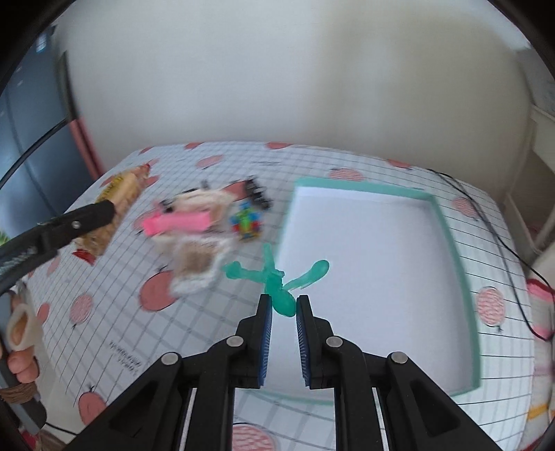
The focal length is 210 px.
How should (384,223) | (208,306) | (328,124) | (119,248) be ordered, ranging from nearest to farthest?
(208,306), (384,223), (119,248), (328,124)

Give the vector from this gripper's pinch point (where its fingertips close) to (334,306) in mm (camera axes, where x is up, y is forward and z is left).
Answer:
(-29, 76, -55)

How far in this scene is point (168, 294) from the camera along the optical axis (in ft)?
0.786

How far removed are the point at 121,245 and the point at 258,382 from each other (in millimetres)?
383

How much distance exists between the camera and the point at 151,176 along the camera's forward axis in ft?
1.583

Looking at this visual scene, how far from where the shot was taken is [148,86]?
0.525 m

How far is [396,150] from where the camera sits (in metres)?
0.431

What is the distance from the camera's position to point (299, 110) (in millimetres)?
458

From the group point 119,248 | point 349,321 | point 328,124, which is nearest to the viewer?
point 349,321

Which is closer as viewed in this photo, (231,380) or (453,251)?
(231,380)

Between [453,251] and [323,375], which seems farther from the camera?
[453,251]

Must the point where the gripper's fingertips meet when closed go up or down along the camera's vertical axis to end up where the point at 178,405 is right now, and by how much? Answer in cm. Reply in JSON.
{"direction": "down", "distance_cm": 1.7}

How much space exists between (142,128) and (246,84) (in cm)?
57.7

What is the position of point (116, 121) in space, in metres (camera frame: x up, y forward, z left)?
(0.614, 0.713, 0.821)

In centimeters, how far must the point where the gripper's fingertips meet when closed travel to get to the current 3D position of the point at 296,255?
12.8

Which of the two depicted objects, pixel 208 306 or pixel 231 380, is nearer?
pixel 231 380

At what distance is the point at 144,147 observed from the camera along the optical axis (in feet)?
2.501

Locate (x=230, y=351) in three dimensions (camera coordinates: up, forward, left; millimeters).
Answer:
(-40, 71, 18)

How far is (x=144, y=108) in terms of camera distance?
607mm

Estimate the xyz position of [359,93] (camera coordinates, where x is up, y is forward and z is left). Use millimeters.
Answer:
(345, 382, -188)

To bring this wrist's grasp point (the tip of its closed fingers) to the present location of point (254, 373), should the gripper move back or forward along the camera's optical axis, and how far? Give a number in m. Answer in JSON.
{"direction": "back", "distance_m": 0.064}

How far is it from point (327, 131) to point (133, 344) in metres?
0.576

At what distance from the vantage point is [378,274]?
0.223m

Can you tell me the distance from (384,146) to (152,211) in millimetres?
547

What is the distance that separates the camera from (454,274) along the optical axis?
19.5cm

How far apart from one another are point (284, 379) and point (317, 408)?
42 mm

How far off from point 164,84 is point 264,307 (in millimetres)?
803
